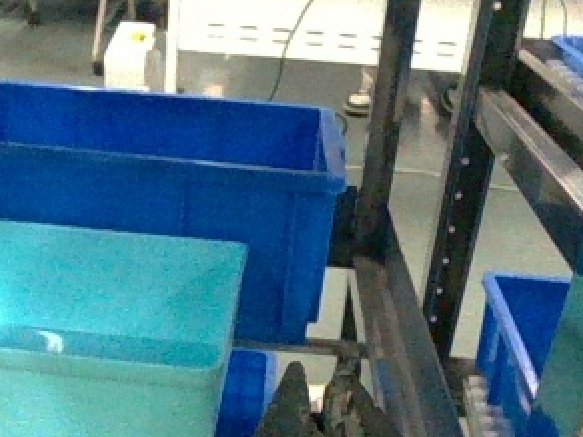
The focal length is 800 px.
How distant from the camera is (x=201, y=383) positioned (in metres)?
0.495

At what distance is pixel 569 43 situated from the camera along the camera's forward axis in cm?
104.7

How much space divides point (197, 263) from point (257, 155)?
345mm

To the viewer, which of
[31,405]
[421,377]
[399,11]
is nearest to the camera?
[31,405]

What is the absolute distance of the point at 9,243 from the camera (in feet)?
2.333

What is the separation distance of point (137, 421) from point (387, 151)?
1.817 feet

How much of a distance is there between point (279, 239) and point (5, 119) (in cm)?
49.5

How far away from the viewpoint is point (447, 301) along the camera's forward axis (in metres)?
1.072

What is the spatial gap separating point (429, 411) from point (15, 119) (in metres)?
0.675

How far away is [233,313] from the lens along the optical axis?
580 millimetres

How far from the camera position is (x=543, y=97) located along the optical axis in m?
0.859

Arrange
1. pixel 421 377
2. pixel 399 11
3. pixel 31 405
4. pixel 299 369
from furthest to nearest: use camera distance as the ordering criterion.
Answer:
pixel 399 11, pixel 421 377, pixel 31 405, pixel 299 369

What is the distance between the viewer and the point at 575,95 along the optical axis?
0.826 metres

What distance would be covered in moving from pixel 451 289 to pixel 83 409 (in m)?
0.654

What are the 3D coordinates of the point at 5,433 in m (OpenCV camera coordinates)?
(-0.186, 0.140, 0.513)

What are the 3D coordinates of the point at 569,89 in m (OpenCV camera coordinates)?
(0.286, -0.134, 0.851)

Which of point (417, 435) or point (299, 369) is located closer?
point (299, 369)

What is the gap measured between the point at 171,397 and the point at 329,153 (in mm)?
369

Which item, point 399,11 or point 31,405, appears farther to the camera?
point 399,11

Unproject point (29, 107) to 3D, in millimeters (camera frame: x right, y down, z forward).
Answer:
(-341, -144, 1024)

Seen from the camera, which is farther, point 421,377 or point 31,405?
point 421,377

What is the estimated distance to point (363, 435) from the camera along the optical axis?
84 mm

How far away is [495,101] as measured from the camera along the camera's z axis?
88.5 cm
